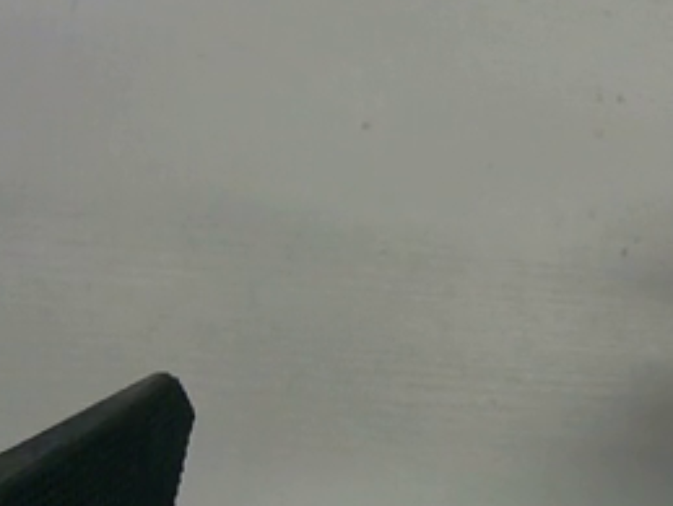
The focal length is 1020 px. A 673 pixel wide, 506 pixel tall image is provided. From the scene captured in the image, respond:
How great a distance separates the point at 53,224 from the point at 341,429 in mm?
113

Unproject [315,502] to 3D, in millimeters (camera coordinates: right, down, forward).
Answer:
(-6, 80, 331)

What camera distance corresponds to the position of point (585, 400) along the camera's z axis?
342mm

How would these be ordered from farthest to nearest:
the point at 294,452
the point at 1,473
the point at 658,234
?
the point at 658,234
the point at 294,452
the point at 1,473

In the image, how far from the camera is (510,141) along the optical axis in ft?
1.179

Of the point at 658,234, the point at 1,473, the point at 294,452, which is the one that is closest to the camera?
the point at 1,473

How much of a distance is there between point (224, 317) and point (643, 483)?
15.2 cm

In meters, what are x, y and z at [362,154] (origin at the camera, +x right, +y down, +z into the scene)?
(0.010, -0.034, 0.356)

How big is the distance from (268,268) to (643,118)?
5.77 inches

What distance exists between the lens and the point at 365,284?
1.136 ft

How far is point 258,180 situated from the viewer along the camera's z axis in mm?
352

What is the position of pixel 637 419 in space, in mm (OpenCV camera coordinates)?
(104, 58, 341)

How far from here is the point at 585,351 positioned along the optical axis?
345 mm

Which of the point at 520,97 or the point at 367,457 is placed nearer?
the point at 367,457

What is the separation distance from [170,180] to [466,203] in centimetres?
9.9

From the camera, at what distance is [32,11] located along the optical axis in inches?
14.15

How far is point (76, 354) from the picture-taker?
1.106 feet

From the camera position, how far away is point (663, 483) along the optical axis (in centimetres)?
33.6

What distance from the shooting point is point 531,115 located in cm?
36.2

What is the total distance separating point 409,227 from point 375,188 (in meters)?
0.018

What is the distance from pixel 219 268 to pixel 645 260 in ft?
0.485

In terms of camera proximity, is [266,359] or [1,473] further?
[266,359]
